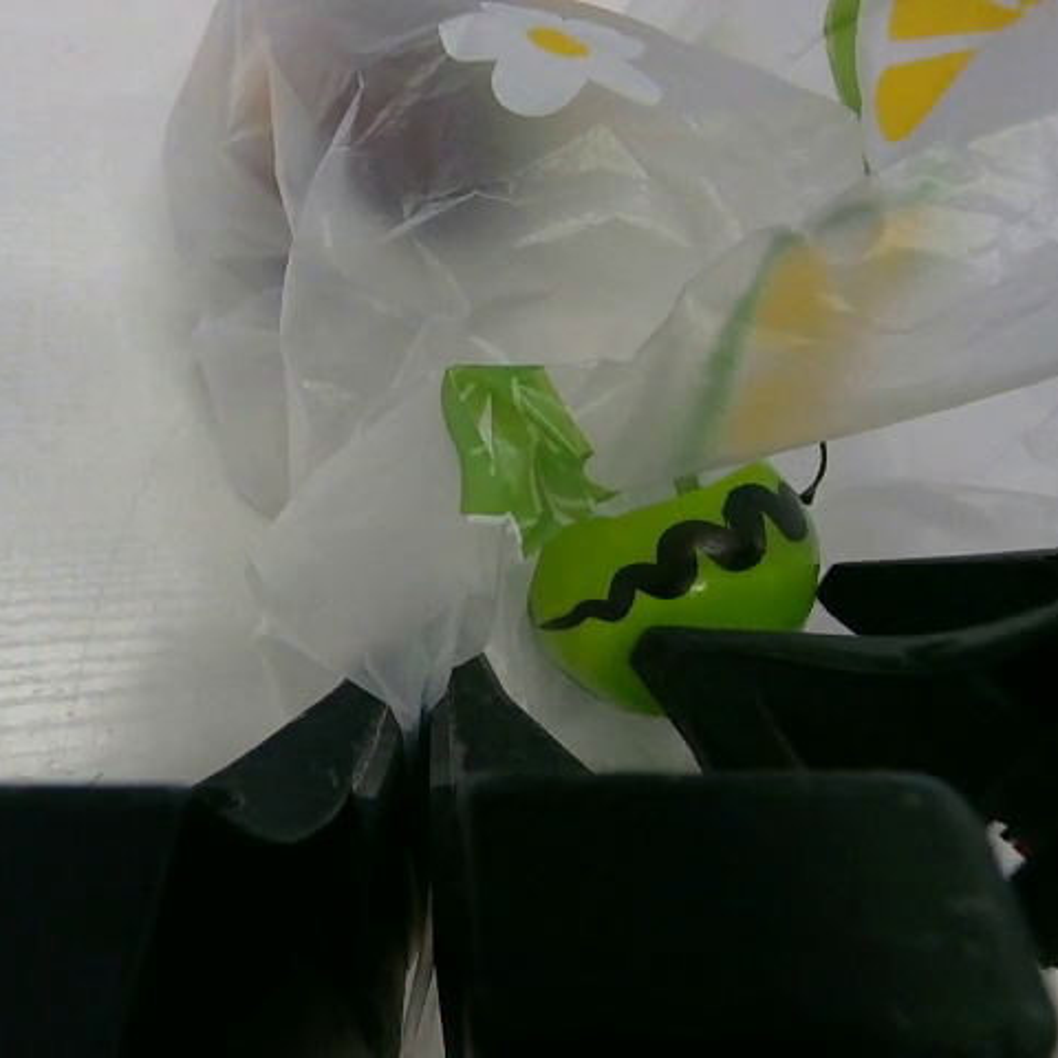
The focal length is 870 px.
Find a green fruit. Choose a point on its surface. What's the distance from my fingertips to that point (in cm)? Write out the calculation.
Where the fingertips would meet: pixel (432, 641), depth ≈ 14.9 cm
Green fruit: pixel (721, 556), depth ≈ 21.7 cm
Forward = object depth - fingertip depth = 21.7 - 14.9 = 6.8 cm
Right of the fingertips ≈ 7.0 cm
Down from the fingertips ≈ -1.3 cm
Distance = sqrt(forward^2 + right^2 + down^2) = sqrt(6.8^2 + 7.0^2 + (-1.3)^2) = 9.8 cm
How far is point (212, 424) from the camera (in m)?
0.252
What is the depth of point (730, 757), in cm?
18.8
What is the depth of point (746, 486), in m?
0.225
